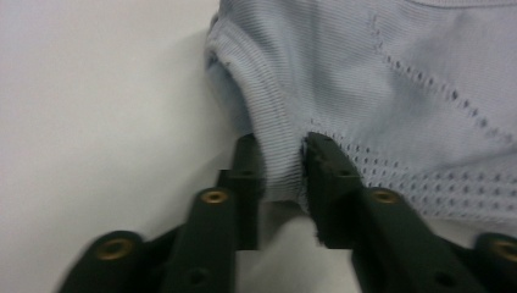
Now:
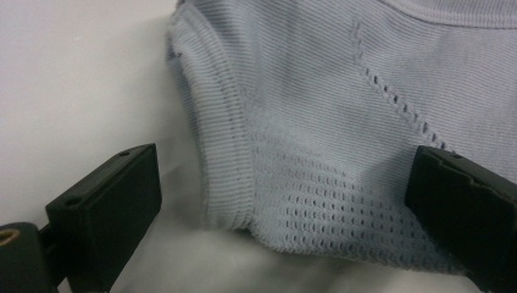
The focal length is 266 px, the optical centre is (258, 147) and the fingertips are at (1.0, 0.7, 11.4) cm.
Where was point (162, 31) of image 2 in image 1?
[200, 45]
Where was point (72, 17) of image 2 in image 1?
[127, 41]
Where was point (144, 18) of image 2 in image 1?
[183, 36]
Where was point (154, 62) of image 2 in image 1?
[195, 73]
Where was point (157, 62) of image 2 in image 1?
[198, 72]
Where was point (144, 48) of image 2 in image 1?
[185, 61]
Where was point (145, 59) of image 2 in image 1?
[187, 70]
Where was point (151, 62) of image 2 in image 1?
[193, 73]
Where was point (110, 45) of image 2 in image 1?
[158, 61]
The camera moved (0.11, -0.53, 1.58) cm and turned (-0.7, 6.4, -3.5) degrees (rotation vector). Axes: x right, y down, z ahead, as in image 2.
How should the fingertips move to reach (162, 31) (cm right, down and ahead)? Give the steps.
In image 1: (200, 45)
Lens distortion: small, but the parallax is too slight for a reliable depth
Estimated depth ≈ 13.1 cm
Right of the camera = (x - centre x) * depth / focal length = (162 - 258) * 13.1 / 266 = -4.7 cm
Down from the camera = (y - centre y) * depth / focal length = (31 - 147) * 13.1 / 266 = -5.7 cm
From the fingertips = (right, down, depth) - fingertips = (-4.7, -5.7, 13.1) - (1.0, 0.7, 11.4) = (-5.7, -6.4, 1.7) cm
Would the fingertips close on that exact spot? no
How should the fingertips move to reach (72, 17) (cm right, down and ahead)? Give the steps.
In image 1: (127, 41)
Lens distortion: small
Without the rotation = (127, 41) rotated by (0.7, -6.4, 3.5) degrees = (94, 21)
Shift in x = 94 - 72 = 22 px
Pixels from centre = 94 - 258 = -164 px
Depth = (focal length * move right - pixels from centre * move ahead) / shift = (266 * 0.11 - (-164) * 1.58) / 22 = (29.26 - (-259.12)) / 22 = 288.38 / 22 = 13.1 cm
Right of the camera = (x - centre x) * depth / focal length = (72 - 258) * 13.1 / 266 = -9.2 cm
Down from the camera = (y - centre y) * depth / focal length = (17 - 147) * 13.1 / 266 = -6.4 cm
From the fingertips = (right, down, depth) - fingertips = (-9.2, -6.4, 13.1) - (1.0, 0.7, 11.4) = (-10.2, -7.1, 1.7) cm
Would the fingertips close on that exact spot? no
